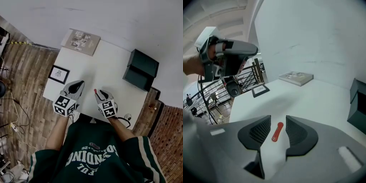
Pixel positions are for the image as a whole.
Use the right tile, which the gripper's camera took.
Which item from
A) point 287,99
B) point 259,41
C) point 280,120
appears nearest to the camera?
point 280,120

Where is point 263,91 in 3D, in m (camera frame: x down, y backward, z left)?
(0.001, -0.339, 0.071)

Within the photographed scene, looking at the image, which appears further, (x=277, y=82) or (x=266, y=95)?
(x=277, y=82)

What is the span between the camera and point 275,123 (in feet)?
0.533

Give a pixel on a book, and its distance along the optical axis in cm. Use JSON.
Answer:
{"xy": [296, 77], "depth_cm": 36.8}

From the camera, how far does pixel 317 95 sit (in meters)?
0.217

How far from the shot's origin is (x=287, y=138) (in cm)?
11.6

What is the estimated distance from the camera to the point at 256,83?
2.817 metres

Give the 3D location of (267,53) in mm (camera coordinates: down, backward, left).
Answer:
(-679, -850, 133)

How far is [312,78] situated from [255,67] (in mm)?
2668

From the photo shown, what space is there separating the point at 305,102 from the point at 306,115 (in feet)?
0.209

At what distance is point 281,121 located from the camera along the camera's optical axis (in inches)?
6.46

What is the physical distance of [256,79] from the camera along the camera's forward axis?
2.737m

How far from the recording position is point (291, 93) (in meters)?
0.277

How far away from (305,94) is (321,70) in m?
0.234

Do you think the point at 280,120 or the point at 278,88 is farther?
the point at 278,88

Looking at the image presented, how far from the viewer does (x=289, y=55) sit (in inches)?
18.72

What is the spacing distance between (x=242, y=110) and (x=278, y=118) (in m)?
0.181
